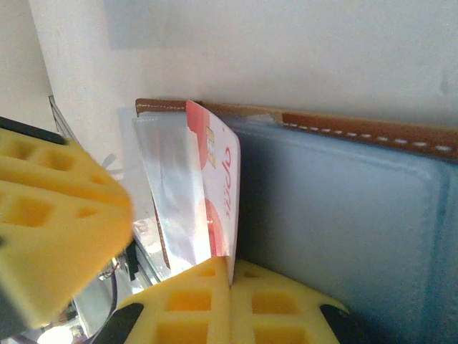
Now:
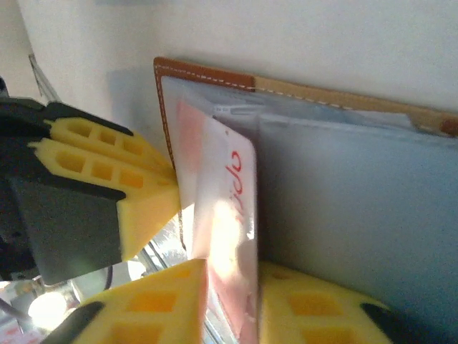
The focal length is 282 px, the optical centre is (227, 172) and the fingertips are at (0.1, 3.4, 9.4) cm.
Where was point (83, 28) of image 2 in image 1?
[94, 70]
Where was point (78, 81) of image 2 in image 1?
[90, 118]
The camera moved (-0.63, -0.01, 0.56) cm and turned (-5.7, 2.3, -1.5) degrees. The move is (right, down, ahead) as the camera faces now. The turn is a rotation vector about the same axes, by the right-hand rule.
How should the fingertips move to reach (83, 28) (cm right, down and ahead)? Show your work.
In image 1: (94, 70)
Lens distortion: small
Without the rotation = (94, 70) rotated by (5.7, -2.3, 1.5) degrees = (77, 31)
Parallax in x = 77 - 83 = -6 px, too small to triangulate
Estimated depth: about 19.5 cm
Right of the camera: about -10.1 cm
Down from the camera: about -10.1 cm
Offset = (right, down, depth) - fingertips = (-10.1, -10.1, 19.5) - (0.1, 3.4, 9.4) = (-10.2, -13.5, 10.1) cm
Would the fingertips close on that exact spot? no
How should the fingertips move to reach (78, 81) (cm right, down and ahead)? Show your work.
In image 1: (90, 118)
Lens distortion: small
Without the rotation = (90, 118) rotated by (5.7, -2.3, 1.5) degrees = (74, 83)
Parallax in x = 74 - 78 = -4 px, too small to triangulate
Estimated depth: about 26.2 cm
Right of the camera: about -14.0 cm
Down from the camera: about -8.5 cm
Offset = (right, down, depth) - fingertips = (-14.0, -8.5, 26.2) - (0.1, 3.4, 9.4) = (-14.1, -11.9, 16.8) cm
Would the fingertips close on that exact spot? no
